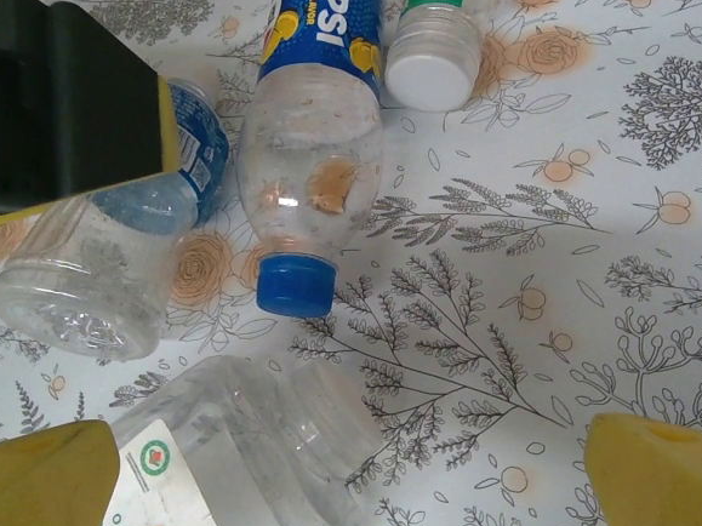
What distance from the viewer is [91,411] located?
0.748 feet

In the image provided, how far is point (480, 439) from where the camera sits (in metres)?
0.181

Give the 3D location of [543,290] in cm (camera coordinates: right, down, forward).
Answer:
(7.9, 1.1, 19.4)

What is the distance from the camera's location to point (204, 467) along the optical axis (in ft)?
0.509

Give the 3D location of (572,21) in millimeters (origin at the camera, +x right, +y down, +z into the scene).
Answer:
(111, -121, 234)

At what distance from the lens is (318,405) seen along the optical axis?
0.154 m

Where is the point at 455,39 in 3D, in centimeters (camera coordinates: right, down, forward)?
(4.3, -9.3, 19.5)

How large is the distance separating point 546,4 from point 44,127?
0.238m

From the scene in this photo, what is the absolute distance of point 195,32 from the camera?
304 millimetres

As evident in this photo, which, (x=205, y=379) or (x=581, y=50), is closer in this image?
(x=205, y=379)

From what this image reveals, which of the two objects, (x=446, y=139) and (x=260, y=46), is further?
(x=260, y=46)

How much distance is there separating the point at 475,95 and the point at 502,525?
0.189 m

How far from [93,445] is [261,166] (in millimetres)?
120

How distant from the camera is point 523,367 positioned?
7.32 inches

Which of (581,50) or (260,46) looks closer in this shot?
(581,50)

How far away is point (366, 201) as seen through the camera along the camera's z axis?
0.196 metres

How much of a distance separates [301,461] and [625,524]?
0.338 ft

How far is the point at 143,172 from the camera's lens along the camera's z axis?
0.155 m

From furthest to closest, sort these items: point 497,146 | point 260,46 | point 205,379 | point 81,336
point 260,46, point 497,146, point 81,336, point 205,379

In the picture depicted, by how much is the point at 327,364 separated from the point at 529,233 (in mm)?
104

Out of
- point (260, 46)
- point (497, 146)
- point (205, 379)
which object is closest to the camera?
point (205, 379)

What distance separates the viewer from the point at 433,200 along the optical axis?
0.220 m

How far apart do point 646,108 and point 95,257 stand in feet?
0.799
